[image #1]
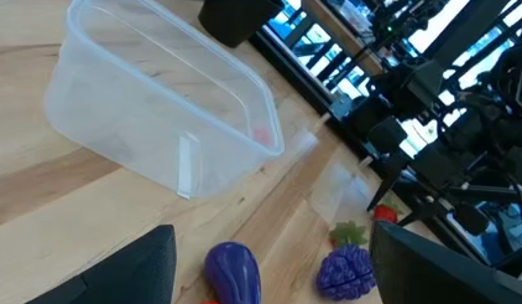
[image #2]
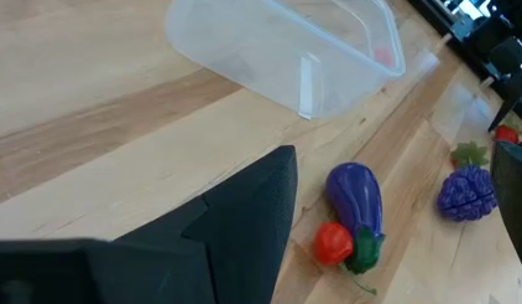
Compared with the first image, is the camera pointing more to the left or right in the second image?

left

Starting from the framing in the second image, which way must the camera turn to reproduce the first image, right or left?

right

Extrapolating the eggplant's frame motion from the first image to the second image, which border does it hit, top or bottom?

top

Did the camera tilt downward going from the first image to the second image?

yes

